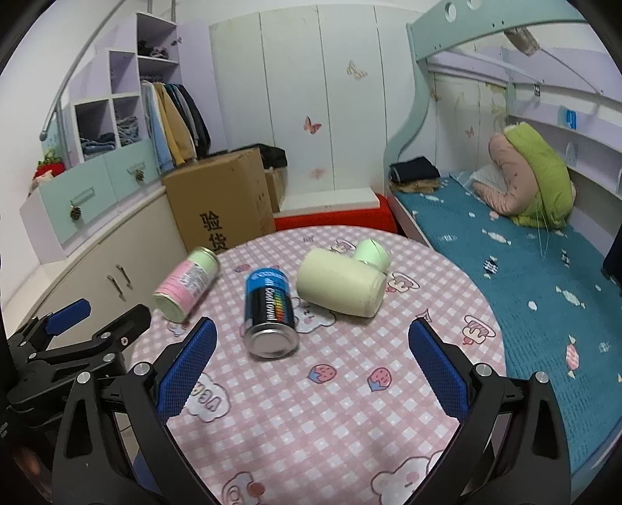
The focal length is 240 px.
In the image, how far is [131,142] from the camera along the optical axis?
2.972ft

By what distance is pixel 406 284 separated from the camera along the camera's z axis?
1.184ft

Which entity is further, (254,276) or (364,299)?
(254,276)

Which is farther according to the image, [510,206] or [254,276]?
[510,206]

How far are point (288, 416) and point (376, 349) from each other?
13.2 cm

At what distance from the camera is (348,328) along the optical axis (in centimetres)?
30.8

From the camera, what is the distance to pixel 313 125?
58.99 inches

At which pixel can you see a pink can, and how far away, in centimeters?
[187,284], 34.7 centimeters

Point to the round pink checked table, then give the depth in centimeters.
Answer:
(350, 408), 21.1 centimeters

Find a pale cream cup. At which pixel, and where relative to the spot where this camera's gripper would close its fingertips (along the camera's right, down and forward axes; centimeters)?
[342, 288], offset (3.9, 0.8, 16.8)

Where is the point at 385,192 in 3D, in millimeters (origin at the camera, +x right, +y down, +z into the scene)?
(564, -448, 1708)

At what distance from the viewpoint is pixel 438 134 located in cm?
145.7

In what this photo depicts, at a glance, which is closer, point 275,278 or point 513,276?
point 275,278

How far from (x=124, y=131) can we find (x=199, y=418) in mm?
1330

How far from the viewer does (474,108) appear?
128.5 centimetres

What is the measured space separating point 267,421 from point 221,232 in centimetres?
105.5

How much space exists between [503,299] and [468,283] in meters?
0.48

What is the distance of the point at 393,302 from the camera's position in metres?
0.33

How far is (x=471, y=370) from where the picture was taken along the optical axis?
6.4 centimetres

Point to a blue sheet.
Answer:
(525,272)

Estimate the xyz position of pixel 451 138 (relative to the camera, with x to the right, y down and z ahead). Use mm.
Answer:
(1077, -873, 1456)
